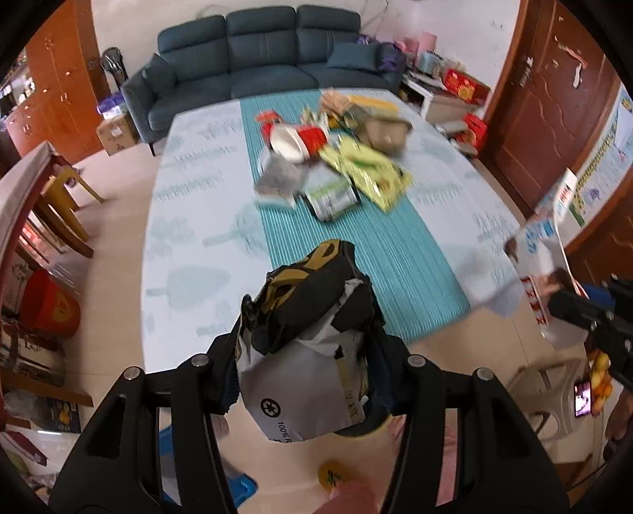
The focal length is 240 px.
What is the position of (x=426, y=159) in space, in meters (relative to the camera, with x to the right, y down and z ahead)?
(0.246, -0.191, 0.453)

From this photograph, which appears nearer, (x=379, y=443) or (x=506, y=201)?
(x=379, y=443)

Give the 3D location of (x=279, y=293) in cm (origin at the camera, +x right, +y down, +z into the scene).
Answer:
(-1.4, 1.9, 10.6)

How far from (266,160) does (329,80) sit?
154.9cm

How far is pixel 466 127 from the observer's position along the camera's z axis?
5.362 feet

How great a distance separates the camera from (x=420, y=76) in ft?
5.343

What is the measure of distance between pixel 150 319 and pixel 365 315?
28.0cm

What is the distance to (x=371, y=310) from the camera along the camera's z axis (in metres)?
0.105

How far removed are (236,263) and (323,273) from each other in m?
0.222

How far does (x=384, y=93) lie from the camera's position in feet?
2.202

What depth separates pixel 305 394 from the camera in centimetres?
8.5

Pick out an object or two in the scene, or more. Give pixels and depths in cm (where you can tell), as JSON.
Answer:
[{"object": "red cup", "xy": [300, 140], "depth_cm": 36.8}, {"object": "dark blue sofa", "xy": [253, 51], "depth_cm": 151.5}, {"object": "brown tray", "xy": [386, 132], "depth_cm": 38.6}, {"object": "table", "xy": [190, 237], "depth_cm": 32.6}, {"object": "red bucket", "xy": [48, 305]}, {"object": "grey plastic stool", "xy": [550, 392]}]

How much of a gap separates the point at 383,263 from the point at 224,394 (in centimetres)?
26.7

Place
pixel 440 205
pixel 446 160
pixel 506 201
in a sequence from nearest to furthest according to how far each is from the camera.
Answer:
pixel 440 205, pixel 446 160, pixel 506 201

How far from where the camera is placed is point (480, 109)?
5.098ft

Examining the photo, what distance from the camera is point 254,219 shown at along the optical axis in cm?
34.6

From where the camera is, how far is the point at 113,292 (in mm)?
958

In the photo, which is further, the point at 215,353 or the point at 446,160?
the point at 446,160
